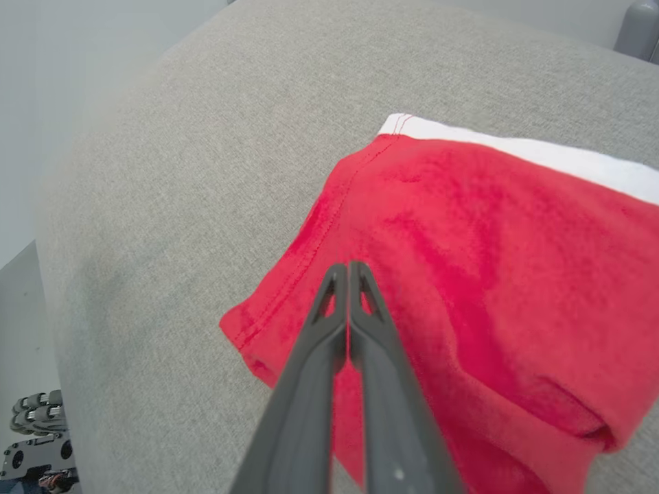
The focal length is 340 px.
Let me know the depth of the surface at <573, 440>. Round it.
Looks like 0.10 m.

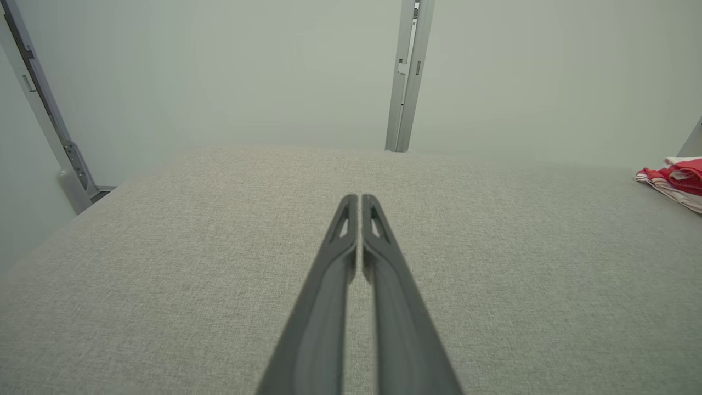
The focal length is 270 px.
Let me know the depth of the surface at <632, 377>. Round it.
Looks like 0.18 m.

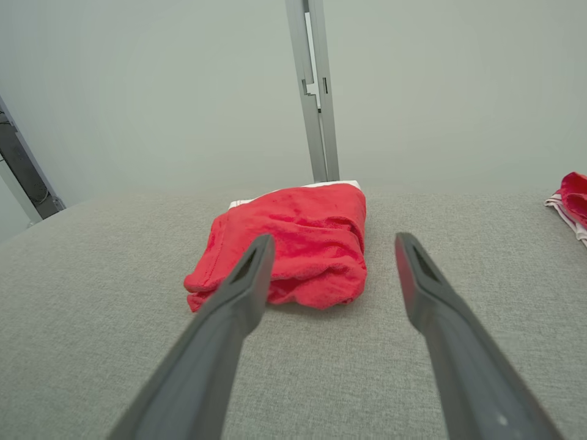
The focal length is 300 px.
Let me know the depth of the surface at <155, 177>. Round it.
Looks like 1.01 m.

